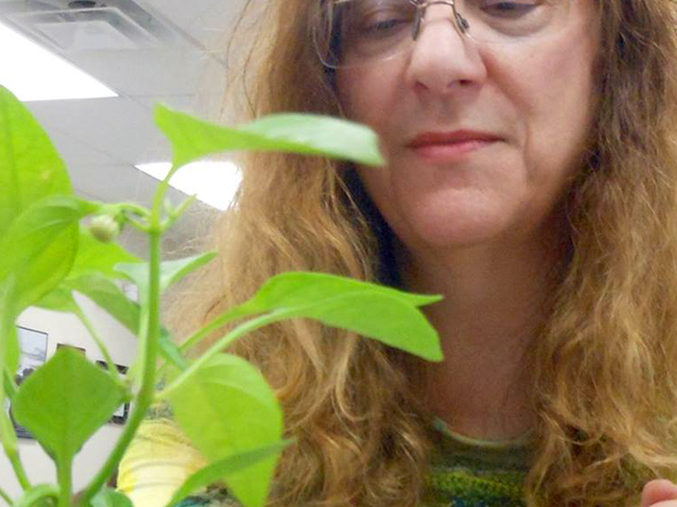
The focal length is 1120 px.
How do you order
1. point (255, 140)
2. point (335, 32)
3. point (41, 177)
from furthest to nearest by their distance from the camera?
point (335, 32) > point (41, 177) > point (255, 140)

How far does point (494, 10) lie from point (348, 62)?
12 centimetres

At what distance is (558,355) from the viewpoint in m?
0.84

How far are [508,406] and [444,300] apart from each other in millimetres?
96

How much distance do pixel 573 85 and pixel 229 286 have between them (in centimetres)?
30

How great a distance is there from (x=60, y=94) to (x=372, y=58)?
3790mm

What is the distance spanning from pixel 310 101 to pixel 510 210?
0.74 feet

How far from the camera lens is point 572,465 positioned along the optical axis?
790mm

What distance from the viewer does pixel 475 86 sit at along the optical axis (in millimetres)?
744

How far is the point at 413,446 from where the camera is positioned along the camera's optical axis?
83 cm

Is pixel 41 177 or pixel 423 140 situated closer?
pixel 41 177

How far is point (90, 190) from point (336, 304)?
5.83m

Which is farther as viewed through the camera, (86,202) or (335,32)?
(335,32)

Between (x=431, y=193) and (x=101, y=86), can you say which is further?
(x=101, y=86)

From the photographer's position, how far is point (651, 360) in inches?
32.4

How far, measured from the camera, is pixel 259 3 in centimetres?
103

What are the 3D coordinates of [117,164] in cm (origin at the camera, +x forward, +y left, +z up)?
(542, 107, 43)

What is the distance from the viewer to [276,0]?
96 centimetres

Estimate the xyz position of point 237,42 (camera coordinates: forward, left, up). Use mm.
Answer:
(1061, 95, 197)

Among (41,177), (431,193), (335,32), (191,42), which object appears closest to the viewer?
(41,177)

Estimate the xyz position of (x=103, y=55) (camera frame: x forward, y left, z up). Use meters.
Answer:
(3.95, 0.82, 0.69)

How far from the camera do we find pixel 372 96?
0.78m

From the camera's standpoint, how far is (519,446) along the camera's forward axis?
2.72ft
